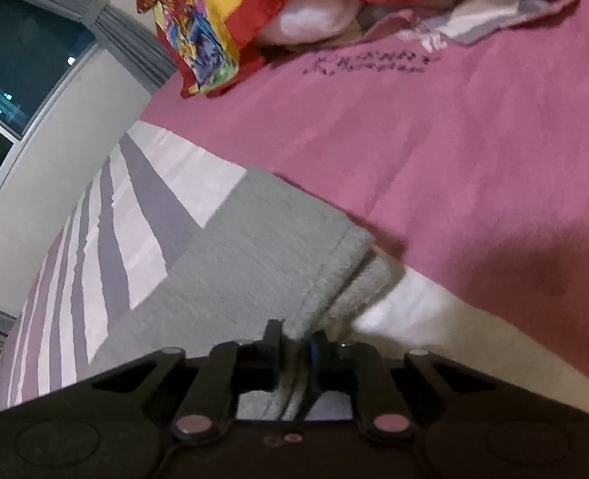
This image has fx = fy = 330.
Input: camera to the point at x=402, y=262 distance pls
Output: 14.9 cm
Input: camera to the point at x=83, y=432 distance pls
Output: 4.7 cm
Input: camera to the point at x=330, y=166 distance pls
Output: 22.1 cm
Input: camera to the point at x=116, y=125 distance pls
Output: 169.8 cm
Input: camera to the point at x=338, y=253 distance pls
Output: 15.2 cm
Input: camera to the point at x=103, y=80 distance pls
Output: 156.5 cm
